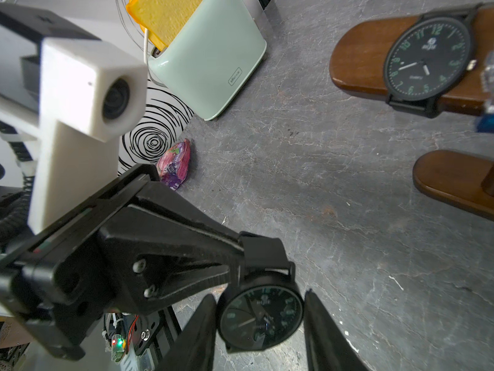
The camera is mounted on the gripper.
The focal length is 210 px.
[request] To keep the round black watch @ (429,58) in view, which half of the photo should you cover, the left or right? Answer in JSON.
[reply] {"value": "left"}
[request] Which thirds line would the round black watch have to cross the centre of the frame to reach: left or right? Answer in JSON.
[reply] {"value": "left"}
